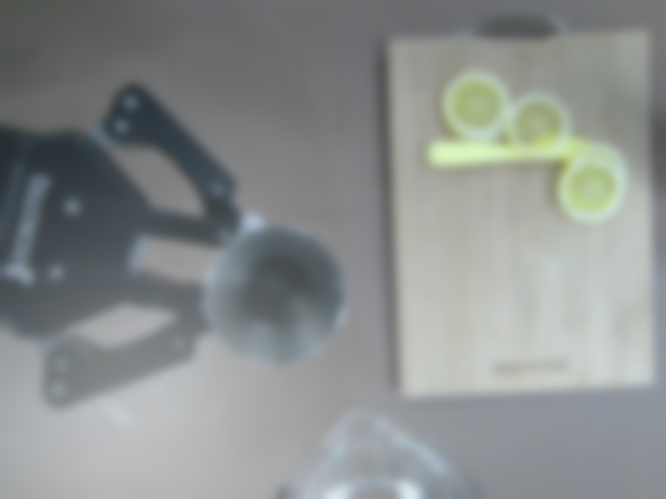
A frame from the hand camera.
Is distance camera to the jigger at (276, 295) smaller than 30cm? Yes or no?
yes
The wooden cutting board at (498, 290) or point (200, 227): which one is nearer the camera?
point (200, 227)
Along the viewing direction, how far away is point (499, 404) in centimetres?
around 46.4cm
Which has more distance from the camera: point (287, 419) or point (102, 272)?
point (287, 419)
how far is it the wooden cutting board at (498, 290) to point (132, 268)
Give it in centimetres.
around 34.3cm
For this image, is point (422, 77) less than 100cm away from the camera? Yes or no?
yes
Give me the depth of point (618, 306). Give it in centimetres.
around 44.6cm
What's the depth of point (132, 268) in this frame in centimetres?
around 19.2cm
